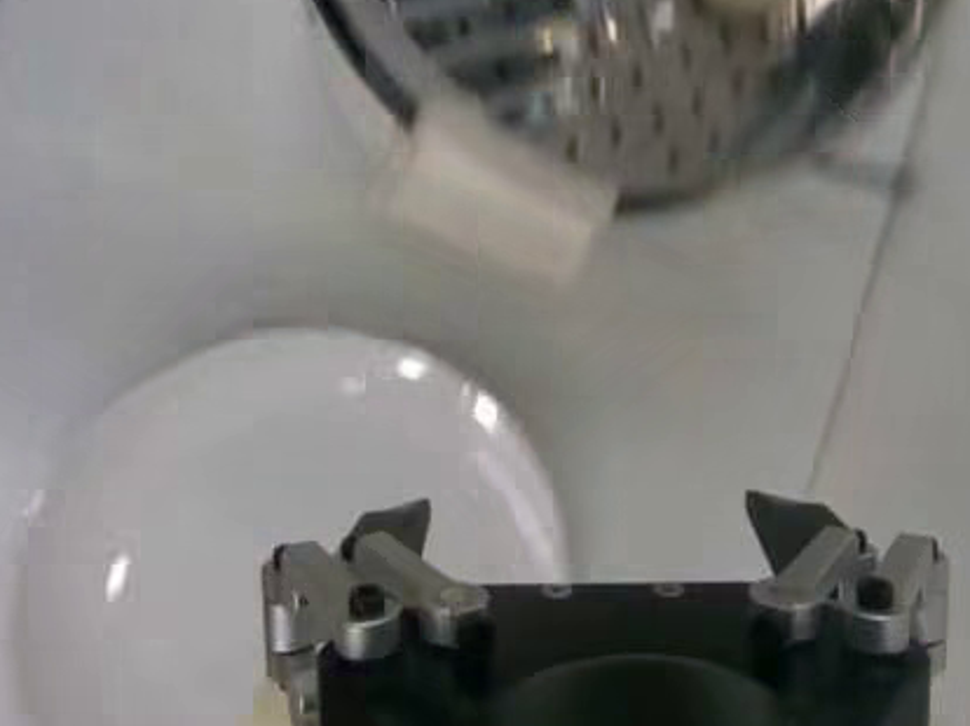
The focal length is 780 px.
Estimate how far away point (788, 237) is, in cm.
56.3
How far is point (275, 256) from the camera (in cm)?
46.4
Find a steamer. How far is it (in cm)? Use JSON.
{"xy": [624, 33], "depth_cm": 37.5}
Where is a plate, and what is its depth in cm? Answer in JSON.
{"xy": [228, 500], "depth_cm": 45.2}
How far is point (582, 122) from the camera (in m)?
0.370
